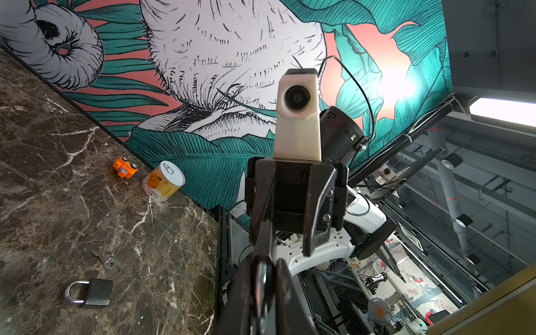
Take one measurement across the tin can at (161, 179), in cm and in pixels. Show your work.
Physical span ≈ 7.2 cm
Opposite edges: (153, 170), (174, 193)
Span in the image = sqrt((174 - 153)^2 + (193 - 170)^2) = 31 px
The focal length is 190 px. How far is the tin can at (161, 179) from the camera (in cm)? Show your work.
Depth = focal length * physical span / span in the image = 190 * 7.2 / 31 = 44.1 cm
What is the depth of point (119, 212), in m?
0.364
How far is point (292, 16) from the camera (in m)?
0.510
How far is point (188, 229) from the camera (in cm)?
49.3
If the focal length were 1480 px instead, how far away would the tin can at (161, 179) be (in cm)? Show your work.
Depth = focal length * physical span / span in the image = 1480 * 7.2 / 31 = 343.7 cm
